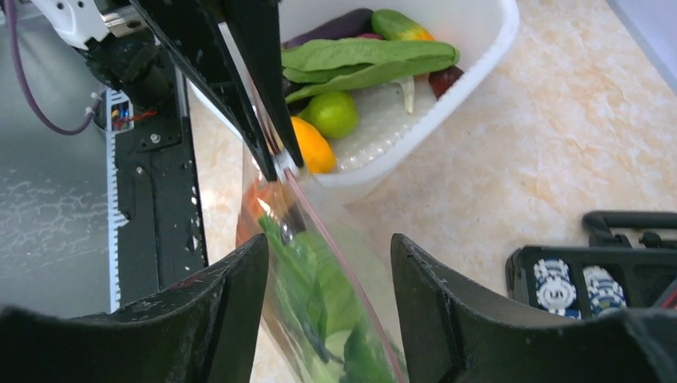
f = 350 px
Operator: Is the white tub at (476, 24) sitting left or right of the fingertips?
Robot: right
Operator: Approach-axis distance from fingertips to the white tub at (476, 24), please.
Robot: 14.3 inches
